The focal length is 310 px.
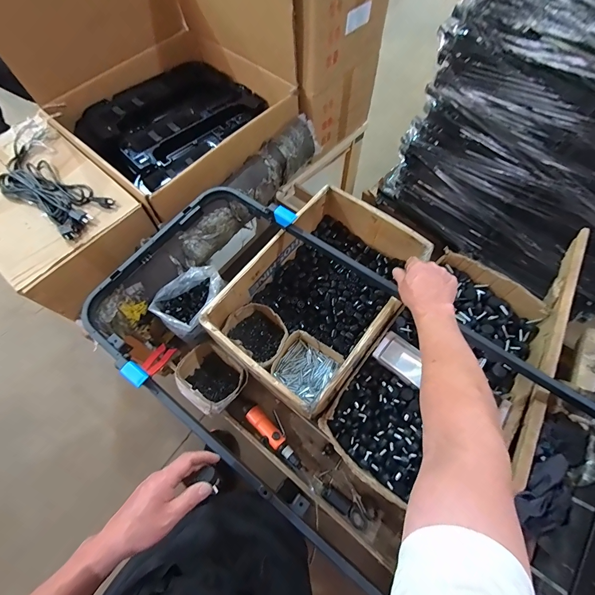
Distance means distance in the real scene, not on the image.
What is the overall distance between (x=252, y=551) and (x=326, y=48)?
1.165m

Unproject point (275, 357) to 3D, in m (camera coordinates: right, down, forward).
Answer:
(-0.056, 0.150, 0.782)

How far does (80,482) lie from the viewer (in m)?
1.586

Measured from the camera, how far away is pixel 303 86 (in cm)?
95.2

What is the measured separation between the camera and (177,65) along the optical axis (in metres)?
1.117

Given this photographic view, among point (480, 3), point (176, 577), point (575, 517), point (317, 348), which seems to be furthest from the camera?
point (480, 3)

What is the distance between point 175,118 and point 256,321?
73.0 centimetres

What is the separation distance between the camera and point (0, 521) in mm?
1457

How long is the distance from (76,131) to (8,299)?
1247 mm

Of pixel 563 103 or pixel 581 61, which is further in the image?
pixel 563 103

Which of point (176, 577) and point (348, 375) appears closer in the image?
point (176, 577)

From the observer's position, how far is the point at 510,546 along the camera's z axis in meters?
0.260

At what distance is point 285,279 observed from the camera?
0.927 metres

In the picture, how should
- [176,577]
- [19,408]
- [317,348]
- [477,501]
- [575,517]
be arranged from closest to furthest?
[477,501]
[176,577]
[575,517]
[317,348]
[19,408]

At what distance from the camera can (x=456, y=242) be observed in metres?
1.579

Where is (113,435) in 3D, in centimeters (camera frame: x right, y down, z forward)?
(-99.1, 74.0, 167.9)

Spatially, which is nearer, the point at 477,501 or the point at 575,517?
the point at 477,501

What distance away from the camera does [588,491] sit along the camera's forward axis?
0.563 metres

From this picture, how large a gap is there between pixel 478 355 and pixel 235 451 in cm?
106.7

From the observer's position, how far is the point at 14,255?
0.725 metres

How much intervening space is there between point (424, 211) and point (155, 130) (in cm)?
129.9

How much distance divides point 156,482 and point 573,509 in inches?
27.94

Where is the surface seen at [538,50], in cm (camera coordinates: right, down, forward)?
(70.3, -72.0, 91.0)
